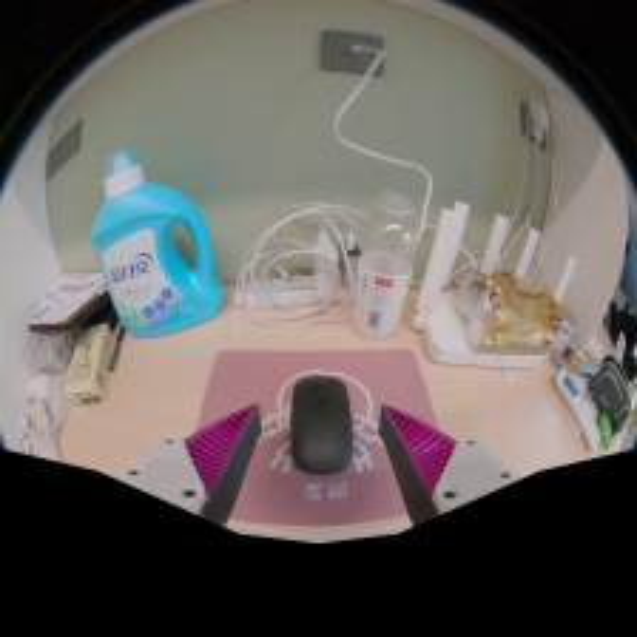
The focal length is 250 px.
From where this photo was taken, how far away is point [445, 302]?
~34.8cm.
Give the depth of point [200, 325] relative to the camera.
~34.8cm.
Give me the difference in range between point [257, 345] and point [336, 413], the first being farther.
~10.3cm.
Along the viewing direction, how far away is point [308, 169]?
~30.9cm.
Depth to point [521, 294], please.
~24.3cm.
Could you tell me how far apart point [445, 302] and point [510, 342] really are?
~12.4cm.
